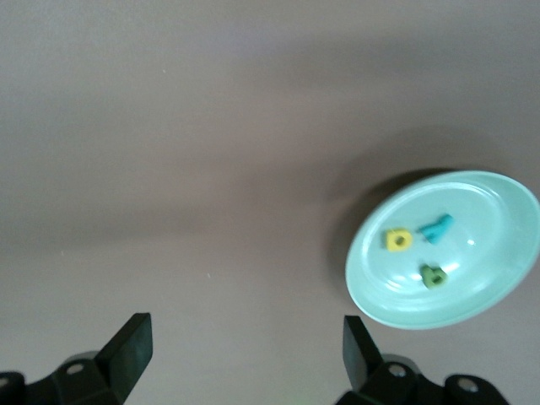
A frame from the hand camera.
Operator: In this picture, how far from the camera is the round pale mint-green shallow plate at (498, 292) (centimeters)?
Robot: Around 35.6 cm.
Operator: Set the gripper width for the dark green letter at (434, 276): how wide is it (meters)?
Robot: Probably around 0.023 m.
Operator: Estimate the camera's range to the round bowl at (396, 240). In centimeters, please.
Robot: About 33.4 cm.
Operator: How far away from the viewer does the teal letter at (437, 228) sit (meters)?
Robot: Estimated at 0.324 m.
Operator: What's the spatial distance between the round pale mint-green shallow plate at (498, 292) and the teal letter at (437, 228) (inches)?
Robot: ~4.6 in
